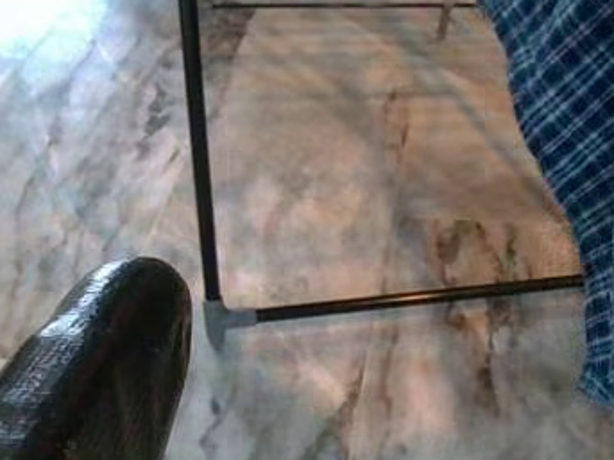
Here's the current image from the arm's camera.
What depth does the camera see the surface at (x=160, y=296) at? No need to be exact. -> 9 centimeters.
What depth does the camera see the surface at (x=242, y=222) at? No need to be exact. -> 98 centimeters.
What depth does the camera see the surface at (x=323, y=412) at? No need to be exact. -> 81 centimeters.
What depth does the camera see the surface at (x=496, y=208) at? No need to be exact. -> 104 centimeters.
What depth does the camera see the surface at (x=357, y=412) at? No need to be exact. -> 82 centimeters.
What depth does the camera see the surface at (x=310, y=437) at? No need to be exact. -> 79 centimeters.
